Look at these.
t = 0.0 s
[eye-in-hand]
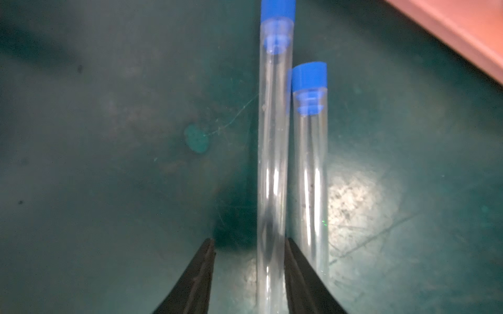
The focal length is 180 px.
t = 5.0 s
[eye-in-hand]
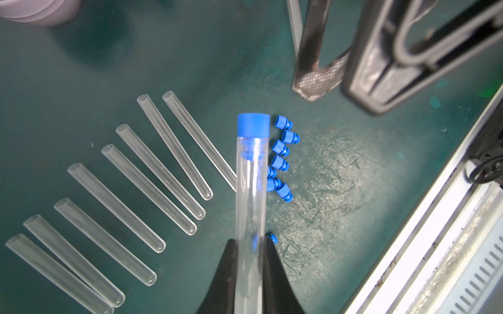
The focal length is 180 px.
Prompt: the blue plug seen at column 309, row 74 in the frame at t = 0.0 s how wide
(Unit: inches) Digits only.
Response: 0.6

